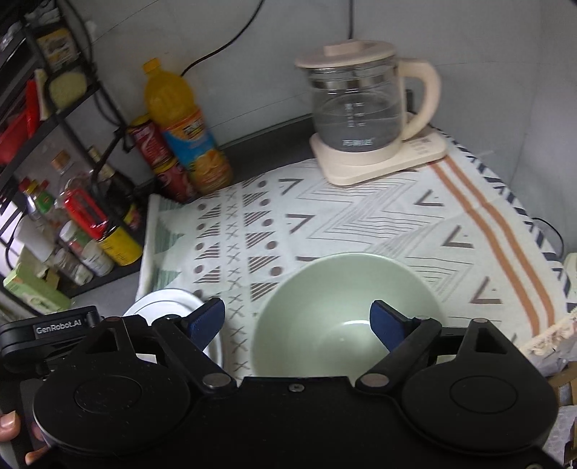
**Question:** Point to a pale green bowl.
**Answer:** (346, 314)

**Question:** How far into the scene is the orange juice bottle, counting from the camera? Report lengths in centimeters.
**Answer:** 37.7

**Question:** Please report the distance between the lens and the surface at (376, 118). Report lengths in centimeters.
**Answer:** 32.7

